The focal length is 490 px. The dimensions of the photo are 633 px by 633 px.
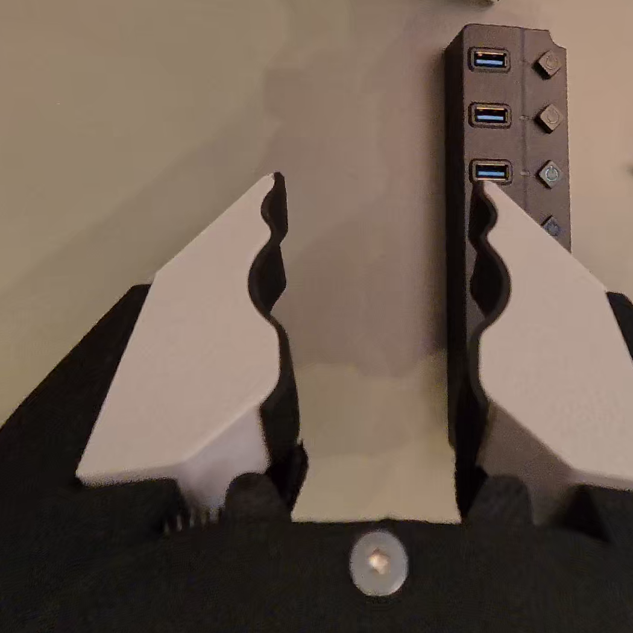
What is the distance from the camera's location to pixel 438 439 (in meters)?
0.21

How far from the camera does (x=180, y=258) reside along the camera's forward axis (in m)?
0.10

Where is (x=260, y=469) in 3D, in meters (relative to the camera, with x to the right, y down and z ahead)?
(-0.007, 0.022, 0.081)

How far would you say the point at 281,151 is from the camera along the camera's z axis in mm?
193

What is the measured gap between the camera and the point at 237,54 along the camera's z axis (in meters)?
0.19

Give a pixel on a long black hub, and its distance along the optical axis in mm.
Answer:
(508, 126), 172 mm

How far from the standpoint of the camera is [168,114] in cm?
19.0

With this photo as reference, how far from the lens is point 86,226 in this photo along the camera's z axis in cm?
19.5

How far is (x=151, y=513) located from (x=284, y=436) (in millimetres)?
22

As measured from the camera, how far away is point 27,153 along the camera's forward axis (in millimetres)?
191

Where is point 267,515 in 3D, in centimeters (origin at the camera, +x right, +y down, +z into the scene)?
(-0.5, 2.2, 6.3)

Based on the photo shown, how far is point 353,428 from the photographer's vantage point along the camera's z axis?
0.21 metres

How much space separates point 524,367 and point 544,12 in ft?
0.64

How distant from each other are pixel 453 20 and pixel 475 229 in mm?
124
